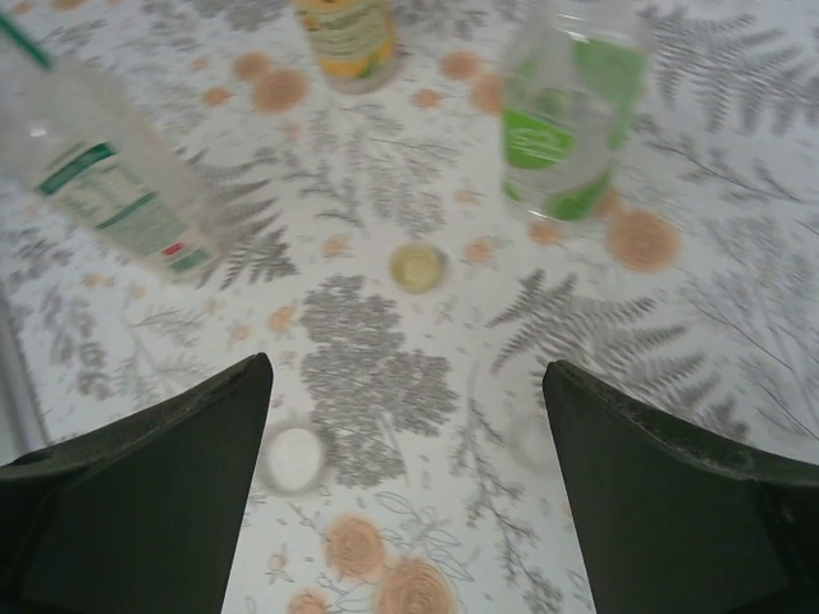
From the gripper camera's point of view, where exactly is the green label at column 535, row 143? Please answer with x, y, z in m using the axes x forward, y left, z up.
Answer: (0.240, -0.059, 0.077)
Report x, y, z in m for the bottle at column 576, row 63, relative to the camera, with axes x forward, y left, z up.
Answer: (0.201, -0.066, 0.097)
